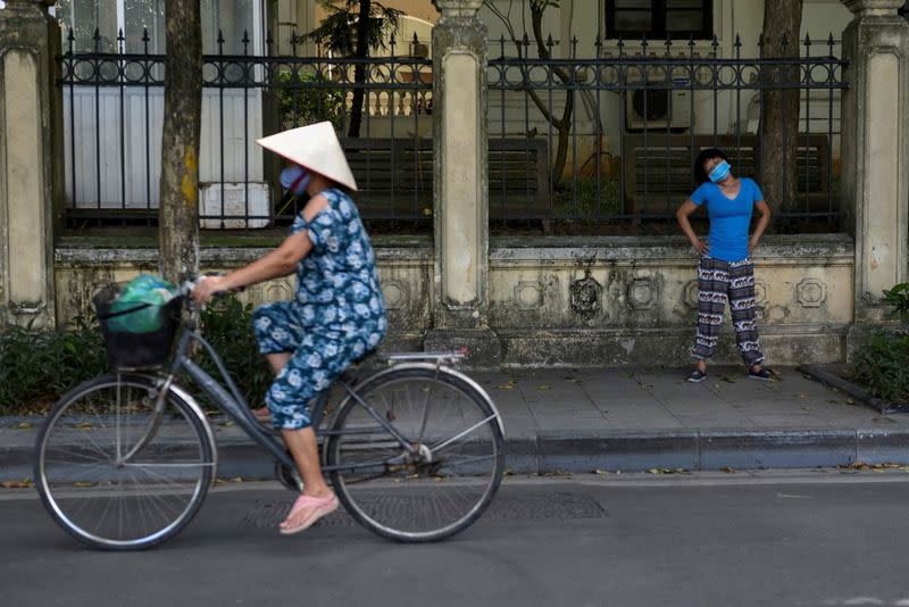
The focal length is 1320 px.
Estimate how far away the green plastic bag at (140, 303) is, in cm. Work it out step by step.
Edges: (106, 326), (174, 286)
Actual span ~ 33.5 cm
Apparent span = sqrt((174 - 106)**2 + (326 - 286)**2) = 79 px
Depth = focal length * actual span / apparent span = 1320 * 33.5 / 79 = 559.7 cm
